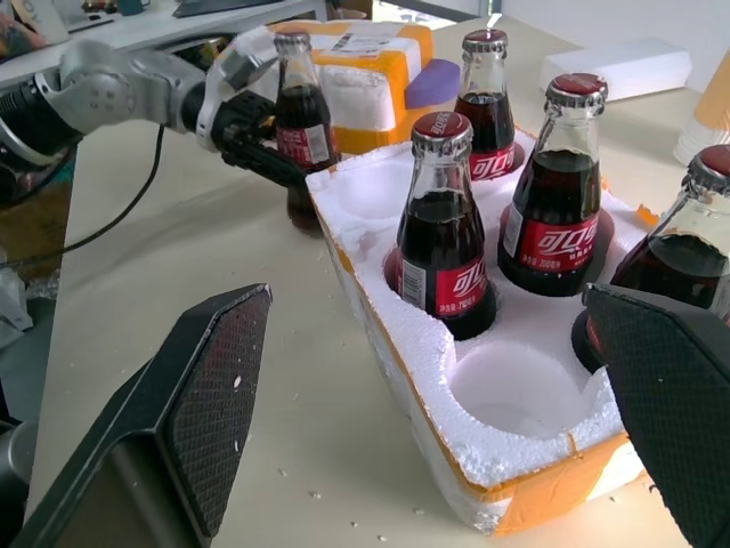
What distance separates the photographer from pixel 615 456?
195mm

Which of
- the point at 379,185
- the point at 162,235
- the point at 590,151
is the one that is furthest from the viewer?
the point at 162,235

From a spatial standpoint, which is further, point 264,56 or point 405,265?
point 264,56

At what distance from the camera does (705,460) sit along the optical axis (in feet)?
0.214

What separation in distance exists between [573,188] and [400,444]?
0.180 metres

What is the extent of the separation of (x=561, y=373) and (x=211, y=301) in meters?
0.211

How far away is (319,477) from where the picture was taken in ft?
0.895

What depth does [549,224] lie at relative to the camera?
246 mm

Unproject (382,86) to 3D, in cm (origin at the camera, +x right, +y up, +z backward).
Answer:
(2.5, 20.6, -49.3)

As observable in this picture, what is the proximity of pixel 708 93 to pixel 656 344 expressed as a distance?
0.490m

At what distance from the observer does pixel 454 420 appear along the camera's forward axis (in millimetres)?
191

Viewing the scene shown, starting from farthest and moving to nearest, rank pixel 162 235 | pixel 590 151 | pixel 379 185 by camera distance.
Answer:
pixel 162 235 → pixel 379 185 → pixel 590 151

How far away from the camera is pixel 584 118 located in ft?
0.719

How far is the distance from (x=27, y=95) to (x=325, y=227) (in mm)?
283

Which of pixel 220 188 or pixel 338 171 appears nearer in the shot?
pixel 338 171

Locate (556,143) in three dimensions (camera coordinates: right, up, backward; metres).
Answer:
(0.101, 0.067, -0.231)

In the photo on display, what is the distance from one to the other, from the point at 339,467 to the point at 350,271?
0.121 metres

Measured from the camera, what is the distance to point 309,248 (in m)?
0.428

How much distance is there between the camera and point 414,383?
0.208 meters

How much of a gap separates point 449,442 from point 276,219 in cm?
33.6

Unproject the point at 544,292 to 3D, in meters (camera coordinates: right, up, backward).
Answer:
(0.111, -0.012, -0.269)

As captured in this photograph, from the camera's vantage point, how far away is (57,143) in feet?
1.295

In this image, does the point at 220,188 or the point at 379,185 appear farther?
the point at 220,188
